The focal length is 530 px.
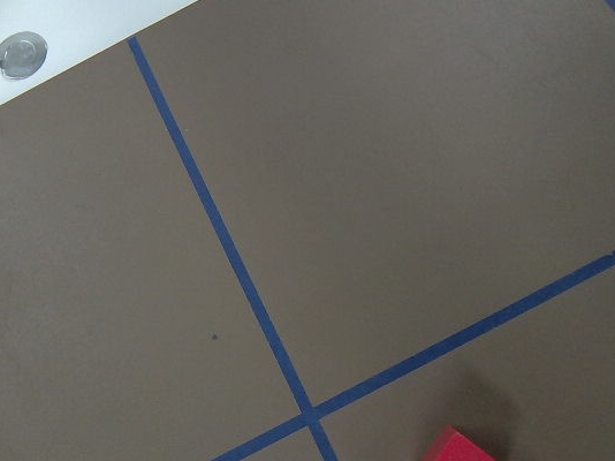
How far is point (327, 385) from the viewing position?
430mm

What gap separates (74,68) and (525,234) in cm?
45.5

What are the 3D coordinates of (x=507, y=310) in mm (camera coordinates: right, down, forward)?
(158, 63, 429)

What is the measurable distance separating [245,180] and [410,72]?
179mm

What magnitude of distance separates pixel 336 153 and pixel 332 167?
0.01m

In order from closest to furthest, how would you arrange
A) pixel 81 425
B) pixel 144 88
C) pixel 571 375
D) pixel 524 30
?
pixel 571 375, pixel 81 425, pixel 524 30, pixel 144 88

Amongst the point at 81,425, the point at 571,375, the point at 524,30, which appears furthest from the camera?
the point at 524,30

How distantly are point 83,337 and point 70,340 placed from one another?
0.48 inches

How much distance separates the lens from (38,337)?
18.44 inches

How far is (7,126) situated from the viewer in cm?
52.6

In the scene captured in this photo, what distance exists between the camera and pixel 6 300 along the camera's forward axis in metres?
0.48

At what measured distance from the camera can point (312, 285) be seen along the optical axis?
0.45m

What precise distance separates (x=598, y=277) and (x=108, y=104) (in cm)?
46.2

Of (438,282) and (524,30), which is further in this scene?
(524,30)

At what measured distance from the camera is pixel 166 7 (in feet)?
2.06

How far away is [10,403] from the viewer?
0.46 m

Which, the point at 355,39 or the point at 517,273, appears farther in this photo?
the point at 355,39

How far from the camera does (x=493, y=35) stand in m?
0.49

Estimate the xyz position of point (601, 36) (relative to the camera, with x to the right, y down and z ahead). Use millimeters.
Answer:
(258, -170, 476)

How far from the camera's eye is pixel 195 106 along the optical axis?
507mm

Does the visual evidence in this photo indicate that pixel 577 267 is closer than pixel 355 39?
Yes

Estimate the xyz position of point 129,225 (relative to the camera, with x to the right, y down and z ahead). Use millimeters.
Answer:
(-163, -5, 485)

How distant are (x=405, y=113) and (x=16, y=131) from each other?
38.0 cm
